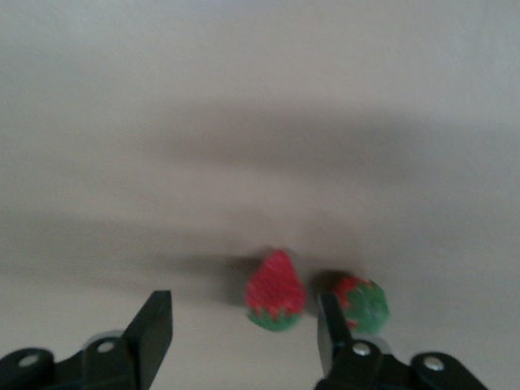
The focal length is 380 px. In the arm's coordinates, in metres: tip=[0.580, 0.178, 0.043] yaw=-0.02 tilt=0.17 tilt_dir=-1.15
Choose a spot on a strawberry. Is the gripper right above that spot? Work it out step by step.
Strawberry: pixel (275, 292)
Spot straight below the gripper: (245, 256)
Error right in the image ≈ 0.015 m
Error up in the image ≈ -0.010 m
Image right, in the arm's axes = (cos(yaw), sin(yaw)) = (cos(-0.02), sin(-0.02)) = (1.000, -0.020)
Image up, in the arm's axes = (-sin(yaw), cos(yaw)) = (0.020, 1.000)
Move = error right × image right + error up × image up = 0.015 × (1.000, -0.020) + (-0.010) × (0.020, 1.000) = (0.015, -0.010) m
New position = tip + move = (0.580, 0.178) + (0.015, -0.010) = (0.595, 0.168) m
Length of the move = √(0.015² + (-0.010)²) = 0.018 m
Lined up (within 0.02 m)? 0.018 < 0.02, so yes
